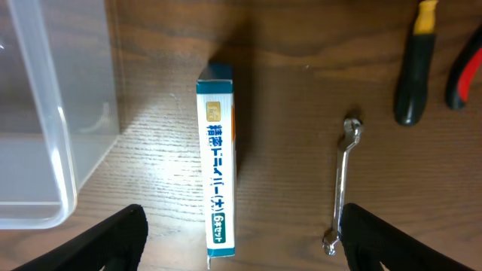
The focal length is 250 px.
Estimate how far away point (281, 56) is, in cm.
20.2
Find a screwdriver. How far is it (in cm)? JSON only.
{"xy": [410, 95], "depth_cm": 20.1}
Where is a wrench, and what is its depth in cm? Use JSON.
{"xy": [352, 124], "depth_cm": 22.5}
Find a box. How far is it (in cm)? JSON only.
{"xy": [215, 91], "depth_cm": 13.4}
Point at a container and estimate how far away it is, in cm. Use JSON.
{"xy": [59, 123], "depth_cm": 12.4}
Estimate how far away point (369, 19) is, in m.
0.194
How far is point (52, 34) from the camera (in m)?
0.189
